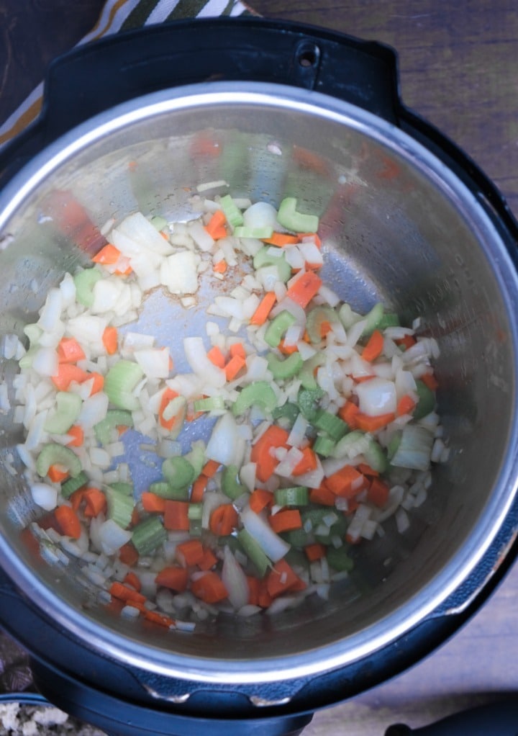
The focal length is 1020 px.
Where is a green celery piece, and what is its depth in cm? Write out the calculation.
Position in the image: (123, 384)
Edge pixels: (121, 408), (124, 359)
Size in pixels = sqrt((124 - 121)^2 + (408 - 359)^2) = 49 px
Physical size: about 2.3 cm
Depth = focal length * physical size / size in pixels = 1020 * 2.3 / 49 = 47.9 cm
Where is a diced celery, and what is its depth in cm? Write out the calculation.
Position in the image: (296, 217)
Edge pixels: (279, 206), (316, 231)
Size in pixels = sqrt((316 - 279)^2 + (231 - 206)^2) = 45 px
Physical size: about 2.2 cm
Depth = focal length * physical size / size in pixels = 1020 * 2.2 / 45 = 49.9 cm
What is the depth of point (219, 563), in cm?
48.0
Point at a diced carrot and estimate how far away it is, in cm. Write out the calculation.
Position in the image: (266, 451)
Edge pixels: (259, 479), (276, 425)
Size in pixels = sqrt((276 - 259)^2 + (479 - 425)^2) = 57 px
Physical size: about 2.7 cm
Depth = focal length * physical size / size in pixels = 1020 * 2.7 / 57 = 48.3 cm
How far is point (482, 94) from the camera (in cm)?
50.5
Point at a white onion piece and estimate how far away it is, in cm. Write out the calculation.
Position in the image: (234, 580)
Edge pixels: (226, 546), (241, 607)
Size in pixels = sqrt((241 - 226)^2 + (607 - 546)^2) = 63 px
Physical size: about 2.9 cm
Depth = focal length * physical size / size in pixels = 1020 * 2.9 / 63 = 47.0 cm
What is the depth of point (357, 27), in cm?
50.2
